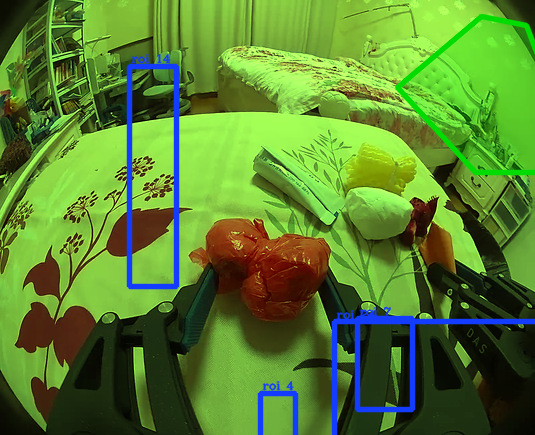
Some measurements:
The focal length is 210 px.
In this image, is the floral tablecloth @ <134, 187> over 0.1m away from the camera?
Yes.
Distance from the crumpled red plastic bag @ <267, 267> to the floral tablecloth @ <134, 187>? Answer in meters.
0.185m.
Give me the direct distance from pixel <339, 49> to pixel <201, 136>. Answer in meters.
3.468m.
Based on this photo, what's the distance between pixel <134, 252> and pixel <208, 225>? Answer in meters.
0.066m.
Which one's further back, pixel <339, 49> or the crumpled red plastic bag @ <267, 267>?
Pixel <339, 49>.
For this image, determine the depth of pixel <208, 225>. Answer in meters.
0.162m.
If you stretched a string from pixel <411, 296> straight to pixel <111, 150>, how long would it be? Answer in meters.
0.426m.
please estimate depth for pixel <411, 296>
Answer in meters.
0.125m.
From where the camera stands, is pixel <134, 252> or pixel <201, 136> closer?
Pixel <134, 252>.
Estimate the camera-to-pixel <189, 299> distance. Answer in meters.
0.079m.
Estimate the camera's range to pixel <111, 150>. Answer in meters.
0.251m.
